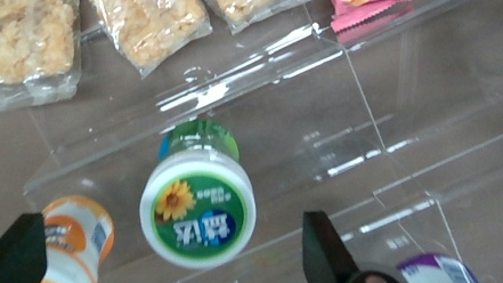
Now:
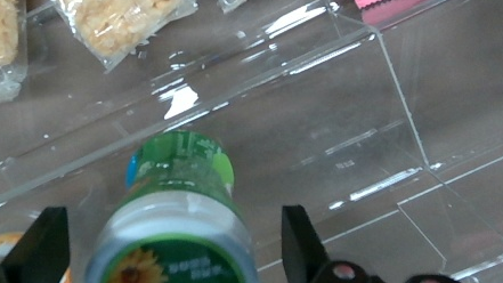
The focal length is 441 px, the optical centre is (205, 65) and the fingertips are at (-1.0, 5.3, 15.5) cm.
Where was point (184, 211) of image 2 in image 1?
[206, 159]
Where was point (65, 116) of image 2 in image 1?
[107, 114]
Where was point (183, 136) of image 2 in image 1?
[202, 122]
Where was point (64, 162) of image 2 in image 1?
[108, 146]
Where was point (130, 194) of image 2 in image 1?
[169, 153]
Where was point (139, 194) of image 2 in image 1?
[174, 152]
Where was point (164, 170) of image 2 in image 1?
[190, 140]
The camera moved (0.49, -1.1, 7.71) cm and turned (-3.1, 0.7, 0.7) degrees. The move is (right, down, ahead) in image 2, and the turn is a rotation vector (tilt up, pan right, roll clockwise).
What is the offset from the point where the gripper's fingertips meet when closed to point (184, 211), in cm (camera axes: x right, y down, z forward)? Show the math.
Same point in image 1: (206, 159)
Lens distortion: small
Corrected for the turn = (206, 159) rotated by (3.1, -0.7, -0.7) degrees = (202, 134)
Shift in y = 134 - 211 = -77 px
Pixels from centre = 134 - 65 = 69 px
Depth = (focal length * move down - pixels from centre * move ahead) / shift = (441 * (-1.1) - 69 * 7.71) / (-77) = (-485.1 - 531.99) / (-77) = -1017.09 / (-77) = 13.2 cm
Right of the camera = (x - centre x) * depth / focal length = (184 - 205) * 13.2 / 441 = -0.6 cm
Down from the camera = (y - centre y) * depth / focal length = (211 - 65) * 13.2 / 441 = 4.4 cm
From the fingertips = (right, down, depth) - fingertips = (-0.6, 4.4, 13.2) - (-1.0, 5.3, 15.5) = (0.4, -0.9, -2.3) cm
Between the fingers? maybe
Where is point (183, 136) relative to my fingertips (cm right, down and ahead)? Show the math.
Same point in image 1: (202, 122)
Lens distortion: small
Corrected for the turn = (202, 122) rotated by (3.1, -0.7, -0.7) degrees = (197, 98)
Shift in y = 98 - 136 = -38 px
Pixels from centre = 98 - 65 = 33 px
Depth = (focal length * move down - pixels from centre * move ahead) / shift = (441 * (-1.1) - 33 * 7.71) / (-38) = (-485.1 - 254.43) / (-38) = -739.53 / (-38) = 19.5 cm
Right of the camera = (x - centre x) * depth / focal length = (183 - 205) * 19.5 / 441 = -1.0 cm
Down from the camera = (y - centre y) * depth / focal length = (136 - 65) * 19.5 / 441 = 3.1 cm
From the fingertips = (right, down, depth) - fingertips = (-1.0, 3.1, 19.5) - (-1.0, 5.3, 15.5) = (0.0, -2.2, 4.0) cm
Between the fingers? no
